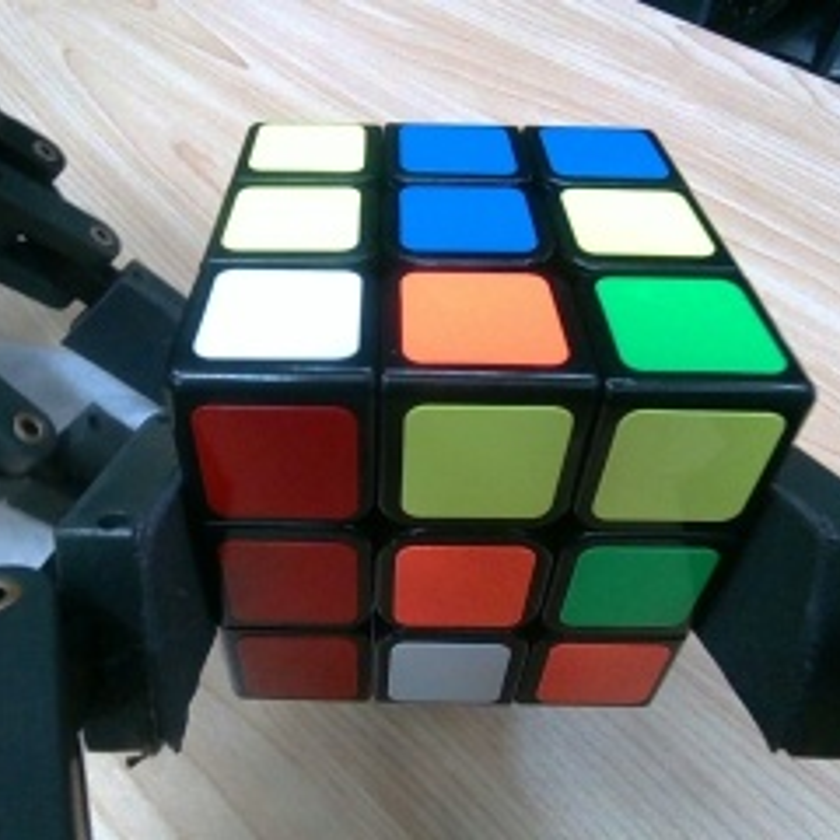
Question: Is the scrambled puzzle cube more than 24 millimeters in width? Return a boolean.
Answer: True

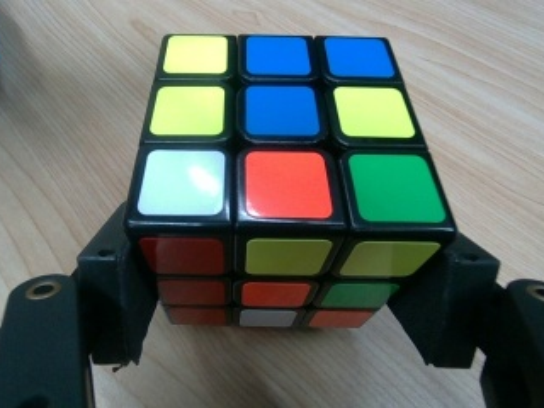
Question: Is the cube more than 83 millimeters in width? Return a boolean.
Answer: False

